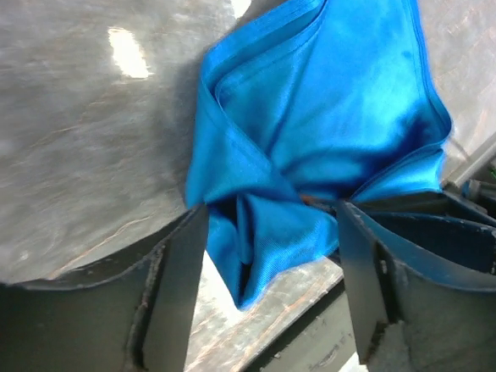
measured depth of the cloth @ (320, 105) (m): 0.208
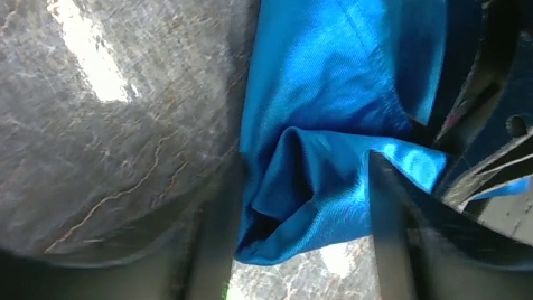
measured depth of the cloth @ (345, 67) (m): 0.174
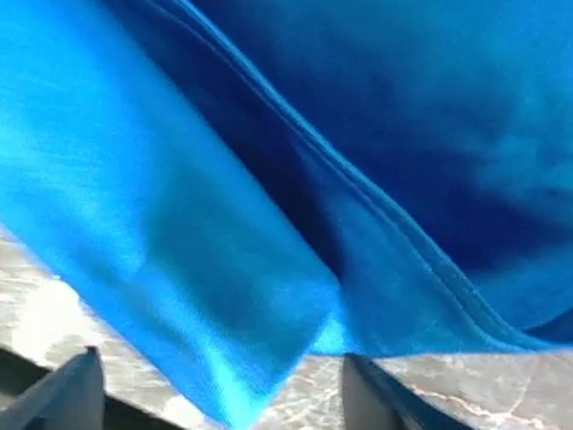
measured depth of the cloth @ (119, 83) (m): 0.120
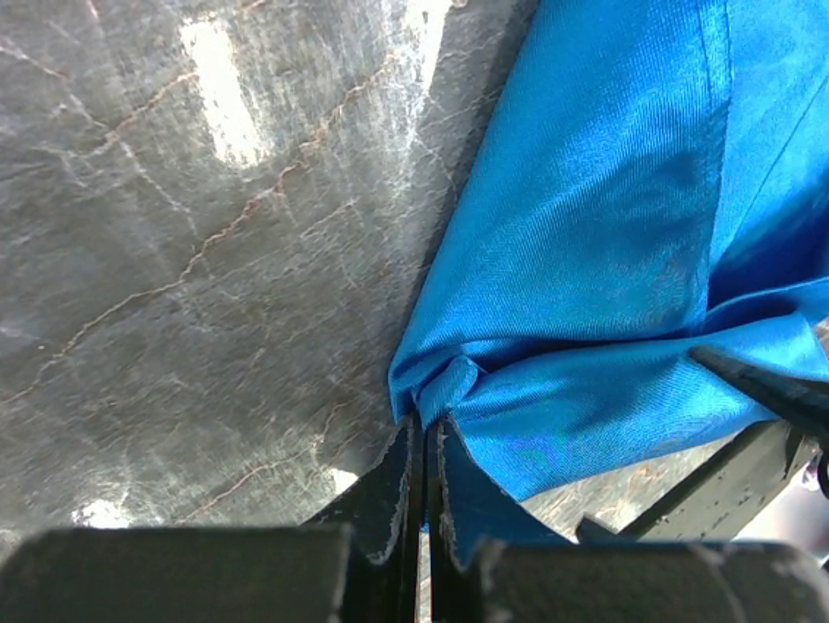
measured depth of the cloth @ (680, 176) (m): 0.156
